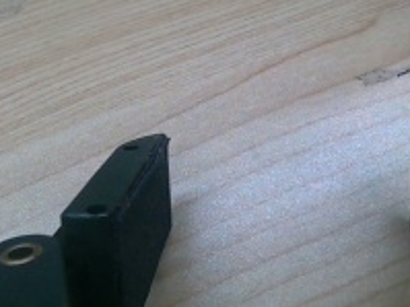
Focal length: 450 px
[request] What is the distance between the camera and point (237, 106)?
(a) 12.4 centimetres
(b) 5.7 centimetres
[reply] a
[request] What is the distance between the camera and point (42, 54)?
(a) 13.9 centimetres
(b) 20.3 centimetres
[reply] a
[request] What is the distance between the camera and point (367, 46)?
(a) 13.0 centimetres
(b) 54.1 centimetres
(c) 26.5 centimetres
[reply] a
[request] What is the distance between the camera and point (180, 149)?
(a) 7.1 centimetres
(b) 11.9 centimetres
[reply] b
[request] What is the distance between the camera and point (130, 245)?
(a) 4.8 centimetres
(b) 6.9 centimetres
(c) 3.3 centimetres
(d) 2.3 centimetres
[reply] b
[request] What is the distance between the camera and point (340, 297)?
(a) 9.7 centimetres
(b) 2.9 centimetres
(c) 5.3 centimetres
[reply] a
